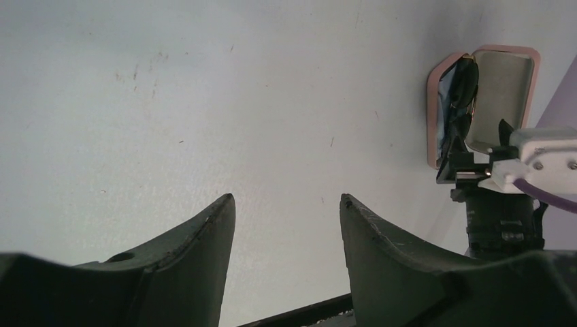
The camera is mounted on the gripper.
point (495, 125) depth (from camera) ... 0.396m
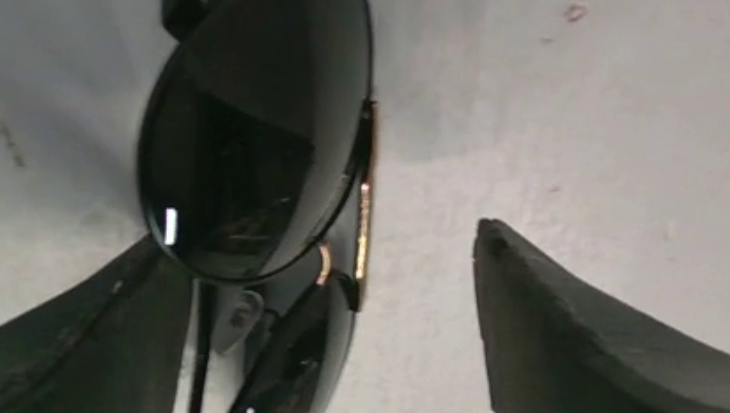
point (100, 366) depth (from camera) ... 0.092m
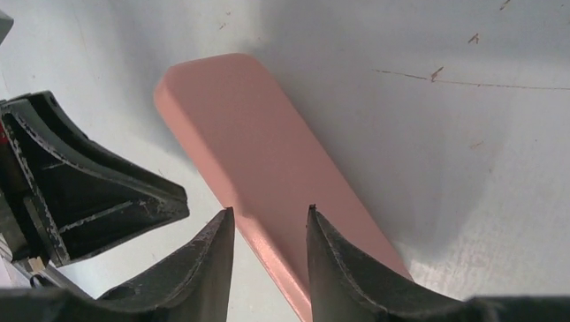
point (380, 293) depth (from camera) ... 0.069m
